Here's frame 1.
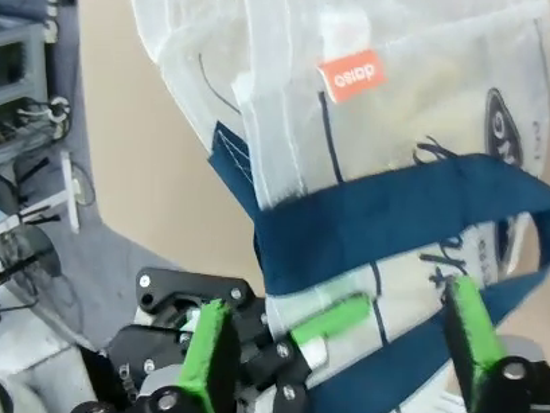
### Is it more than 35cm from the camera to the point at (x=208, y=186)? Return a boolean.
True

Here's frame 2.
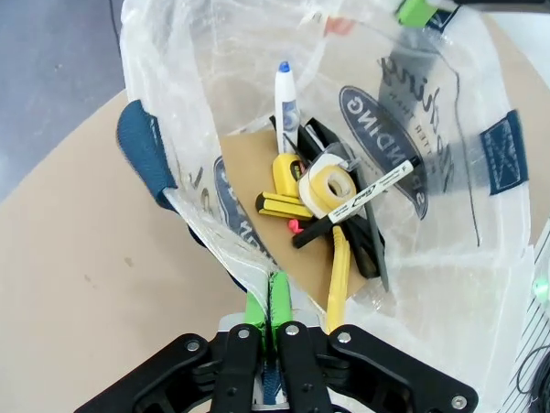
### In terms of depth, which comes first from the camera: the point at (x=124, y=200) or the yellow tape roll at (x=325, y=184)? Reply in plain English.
That would be the yellow tape roll at (x=325, y=184).

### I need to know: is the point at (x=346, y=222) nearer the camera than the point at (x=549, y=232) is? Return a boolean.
True

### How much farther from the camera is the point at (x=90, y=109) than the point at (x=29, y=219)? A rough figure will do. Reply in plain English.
Approximately 97cm.

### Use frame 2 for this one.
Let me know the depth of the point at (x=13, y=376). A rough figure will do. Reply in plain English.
I'd say 30cm.

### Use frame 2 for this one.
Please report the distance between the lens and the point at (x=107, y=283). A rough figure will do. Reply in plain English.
Roughly 35cm from the viewpoint.

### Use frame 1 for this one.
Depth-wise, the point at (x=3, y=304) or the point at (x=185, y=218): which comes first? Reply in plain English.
The point at (x=185, y=218).

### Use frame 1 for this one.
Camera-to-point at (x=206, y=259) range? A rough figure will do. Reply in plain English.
Roughly 67cm.

